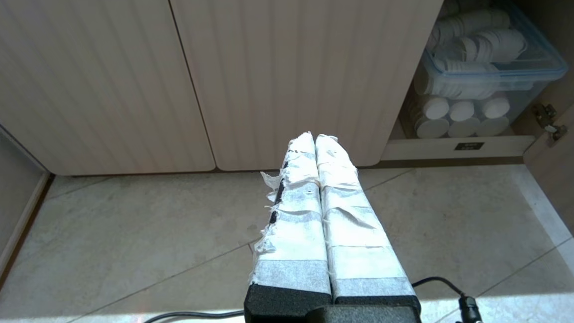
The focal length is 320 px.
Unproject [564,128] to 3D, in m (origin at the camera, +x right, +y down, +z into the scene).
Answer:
(0.650, -0.078, 0.748)

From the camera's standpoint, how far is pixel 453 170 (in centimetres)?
91.8

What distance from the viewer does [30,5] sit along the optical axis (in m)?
0.48

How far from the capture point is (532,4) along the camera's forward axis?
82.1 centimetres

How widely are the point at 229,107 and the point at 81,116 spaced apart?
12.11 inches

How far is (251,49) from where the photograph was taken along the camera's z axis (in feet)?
1.83

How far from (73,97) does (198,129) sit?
243mm

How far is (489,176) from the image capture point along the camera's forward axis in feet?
2.98

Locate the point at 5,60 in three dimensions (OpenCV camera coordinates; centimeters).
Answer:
(-48.1, -17.3, 55.2)

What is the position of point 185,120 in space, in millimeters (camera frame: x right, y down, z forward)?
(-215, -87, 693)

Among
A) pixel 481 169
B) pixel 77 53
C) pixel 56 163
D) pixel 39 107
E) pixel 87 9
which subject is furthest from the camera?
pixel 481 169

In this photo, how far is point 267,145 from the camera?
773 millimetres

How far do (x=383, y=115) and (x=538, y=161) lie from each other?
1.522 ft

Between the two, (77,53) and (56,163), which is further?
(56,163)

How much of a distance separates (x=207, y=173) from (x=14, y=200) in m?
0.46

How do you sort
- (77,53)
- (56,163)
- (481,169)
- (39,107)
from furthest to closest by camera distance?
1. (481,169)
2. (56,163)
3. (39,107)
4. (77,53)

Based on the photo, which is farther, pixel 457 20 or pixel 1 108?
pixel 457 20

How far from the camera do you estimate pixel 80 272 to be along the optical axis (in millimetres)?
734

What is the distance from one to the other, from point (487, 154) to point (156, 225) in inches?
35.08

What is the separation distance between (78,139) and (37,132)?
8.0 centimetres

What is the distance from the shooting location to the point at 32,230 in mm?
798

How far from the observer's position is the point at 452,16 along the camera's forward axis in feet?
2.79

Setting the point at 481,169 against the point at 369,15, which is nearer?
the point at 369,15
